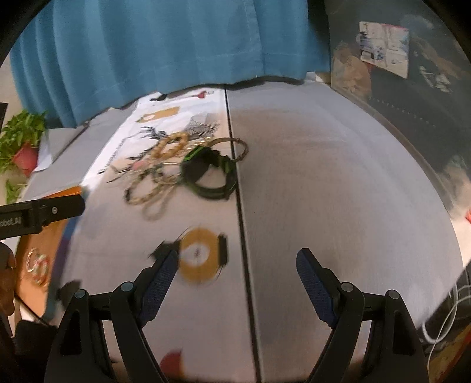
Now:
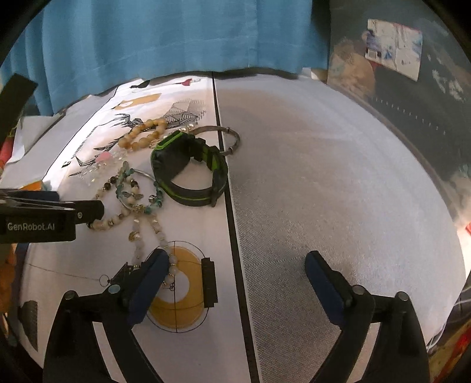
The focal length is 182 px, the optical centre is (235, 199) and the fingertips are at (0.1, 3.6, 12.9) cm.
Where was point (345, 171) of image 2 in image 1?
[341, 170]
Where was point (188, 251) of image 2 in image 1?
[208, 230]
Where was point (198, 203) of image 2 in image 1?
[216, 197]
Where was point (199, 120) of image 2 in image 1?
[215, 132]
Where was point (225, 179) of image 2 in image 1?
[235, 179]
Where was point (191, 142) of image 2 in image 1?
[209, 154]
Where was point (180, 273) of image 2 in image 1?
[202, 246]
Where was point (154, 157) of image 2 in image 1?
[182, 166]
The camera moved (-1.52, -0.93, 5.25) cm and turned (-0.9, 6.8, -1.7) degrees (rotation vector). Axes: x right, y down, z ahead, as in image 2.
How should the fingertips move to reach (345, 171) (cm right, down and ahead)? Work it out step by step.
Same point in image 1: (341, 170)
Lens distortion: too large to triangulate
Depth ~ 17.5 cm
Right of the camera ~ 12.3 cm
Down from the camera ~ -3.1 cm
Offset = (right, down, depth) - fingertips = (12.3, -3.1, 17.5) - (0.1, 3.6, 12.9) = (12.2, -6.7, 4.6) cm
If I closed now, would that point be between the fingertips? no
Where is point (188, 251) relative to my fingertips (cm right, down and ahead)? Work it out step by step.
Same point in image 1: (208, 230)
Lens distortion: too large to triangulate
Depth ~ 12.0 cm
Right of the camera ~ -3.3 cm
Down from the camera ~ 3.6 cm
Offset = (right, down, depth) - fingertips = (-3.3, 3.6, 12.0) - (0.1, 3.6, 12.9) = (-3.4, 0.0, -0.9) cm
If I closed now, would that point be between the fingertips? maybe
